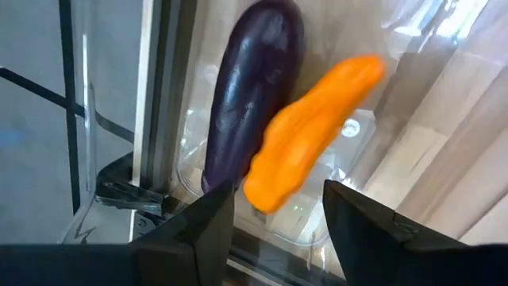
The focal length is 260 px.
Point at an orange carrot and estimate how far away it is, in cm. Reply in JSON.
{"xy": [313, 119], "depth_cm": 14.0}
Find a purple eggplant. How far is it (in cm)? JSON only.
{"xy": [250, 94], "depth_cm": 14.4}
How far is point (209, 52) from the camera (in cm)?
18.4
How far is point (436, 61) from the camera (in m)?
0.144
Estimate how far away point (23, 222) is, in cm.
211.0
